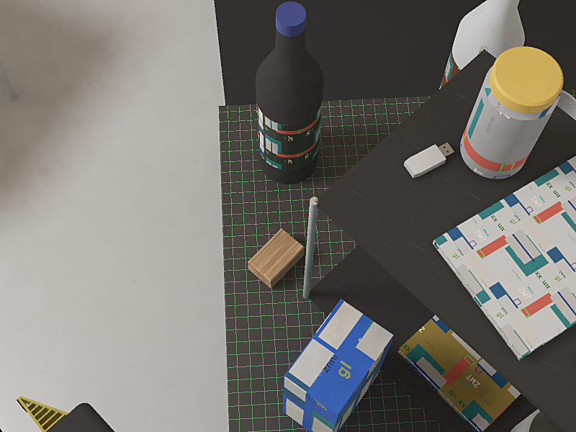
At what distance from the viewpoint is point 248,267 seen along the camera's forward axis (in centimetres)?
104.6

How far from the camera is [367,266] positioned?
1.050m

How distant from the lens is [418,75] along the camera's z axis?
1672 millimetres

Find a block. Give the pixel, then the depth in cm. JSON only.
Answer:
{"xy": [276, 258], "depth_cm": 103.2}

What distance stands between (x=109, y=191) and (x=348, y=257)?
87.1cm

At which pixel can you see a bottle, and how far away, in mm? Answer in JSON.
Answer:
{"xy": [289, 101], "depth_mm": 928}

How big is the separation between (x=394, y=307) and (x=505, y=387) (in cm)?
15.7

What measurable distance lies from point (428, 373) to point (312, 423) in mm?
153

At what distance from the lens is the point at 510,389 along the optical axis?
974mm

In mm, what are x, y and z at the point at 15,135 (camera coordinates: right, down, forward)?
(-588, -173, 1848)

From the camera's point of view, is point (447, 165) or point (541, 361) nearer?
point (541, 361)

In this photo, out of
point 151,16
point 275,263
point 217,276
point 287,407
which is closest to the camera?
point 287,407

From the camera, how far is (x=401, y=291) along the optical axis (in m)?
1.037

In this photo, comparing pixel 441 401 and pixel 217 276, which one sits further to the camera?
pixel 217 276

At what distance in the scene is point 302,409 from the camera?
2.948 feet

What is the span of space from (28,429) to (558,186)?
3.812 ft

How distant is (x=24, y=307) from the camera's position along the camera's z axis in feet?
5.537

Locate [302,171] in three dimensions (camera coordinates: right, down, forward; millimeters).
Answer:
(19, -56, 1081)

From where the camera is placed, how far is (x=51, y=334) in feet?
5.465
